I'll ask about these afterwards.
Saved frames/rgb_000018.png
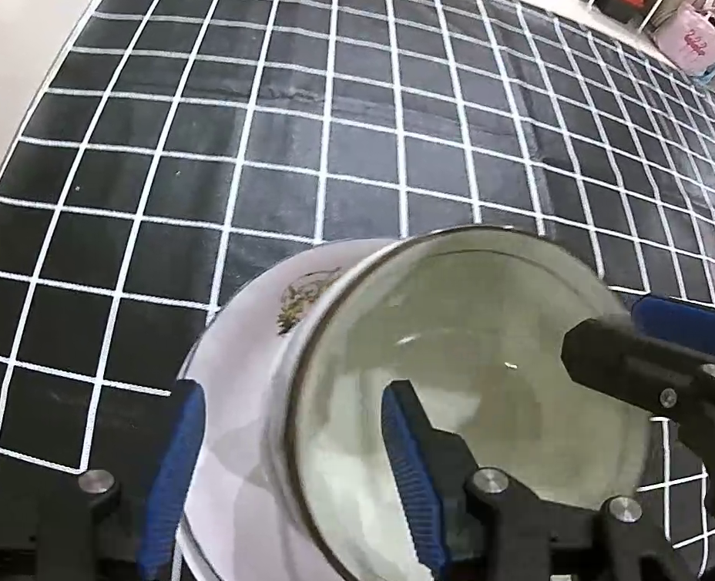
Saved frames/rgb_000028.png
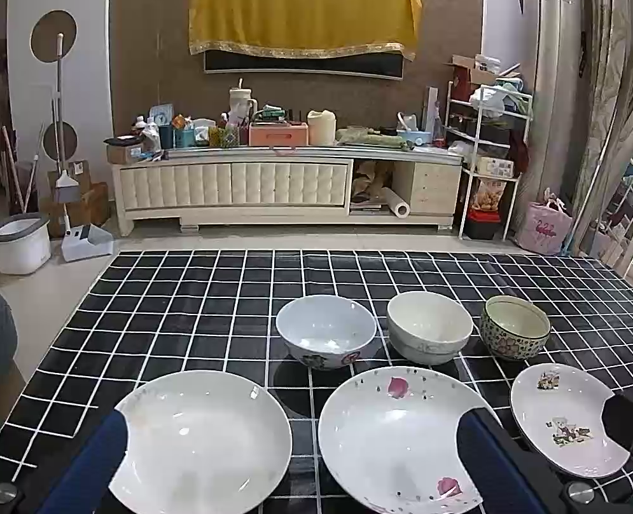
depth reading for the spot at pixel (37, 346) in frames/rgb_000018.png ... 19.5 cm
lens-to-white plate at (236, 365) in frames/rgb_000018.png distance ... 18.0 cm
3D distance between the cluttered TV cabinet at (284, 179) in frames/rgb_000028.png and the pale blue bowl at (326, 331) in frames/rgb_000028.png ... 139.0 cm
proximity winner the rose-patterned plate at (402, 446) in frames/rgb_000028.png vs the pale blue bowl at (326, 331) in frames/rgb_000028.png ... The rose-patterned plate
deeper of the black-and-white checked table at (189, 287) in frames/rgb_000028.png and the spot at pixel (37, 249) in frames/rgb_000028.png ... The spot at pixel (37, 249) in frames/rgb_000028.png
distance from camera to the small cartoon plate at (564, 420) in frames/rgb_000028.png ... 36.2 cm
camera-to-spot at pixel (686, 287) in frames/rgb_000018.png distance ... 32.6 cm
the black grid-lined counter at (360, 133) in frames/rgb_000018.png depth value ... 29.5 cm
